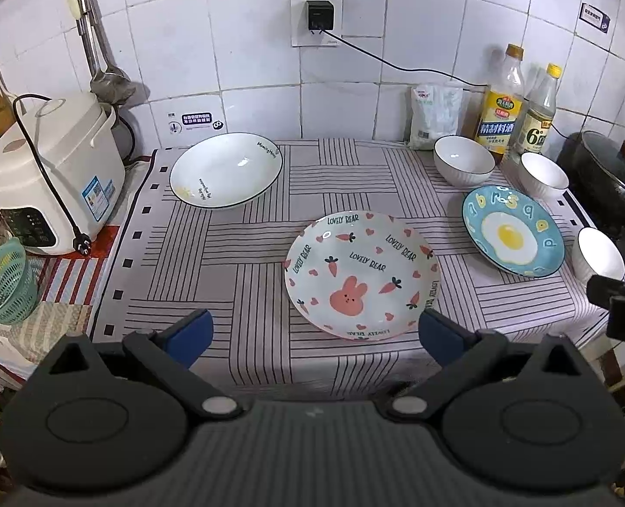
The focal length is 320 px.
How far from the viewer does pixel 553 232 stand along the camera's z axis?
451 millimetres

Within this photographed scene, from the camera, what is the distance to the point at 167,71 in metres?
0.492

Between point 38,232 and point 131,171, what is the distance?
0.861 ft

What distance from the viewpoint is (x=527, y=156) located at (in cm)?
54.3

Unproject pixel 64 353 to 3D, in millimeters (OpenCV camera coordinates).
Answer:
(-70, 30, 68)

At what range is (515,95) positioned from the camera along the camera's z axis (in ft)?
1.575

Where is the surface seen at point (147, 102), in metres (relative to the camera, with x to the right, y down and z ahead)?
(-0.334, -0.299, 0.538)

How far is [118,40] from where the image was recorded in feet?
1.373

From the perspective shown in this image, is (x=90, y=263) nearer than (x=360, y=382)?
No

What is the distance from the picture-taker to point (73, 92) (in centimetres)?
47.0

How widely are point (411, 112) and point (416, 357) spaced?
486 mm

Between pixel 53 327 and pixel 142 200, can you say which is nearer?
pixel 53 327

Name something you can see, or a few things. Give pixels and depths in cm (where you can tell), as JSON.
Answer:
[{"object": "green plastic basket", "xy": [3, 280]}, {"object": "striped cloth", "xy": [244, 246], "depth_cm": 47.2}, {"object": "rice cooker", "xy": [53, 175], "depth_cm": 34.0}, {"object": "white plate", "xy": [226, 168], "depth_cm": 57.6}]

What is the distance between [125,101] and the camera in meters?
0.492

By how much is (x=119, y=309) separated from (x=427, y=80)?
0.674 metres

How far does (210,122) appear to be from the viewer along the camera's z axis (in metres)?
0.596

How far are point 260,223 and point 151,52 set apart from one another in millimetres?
389
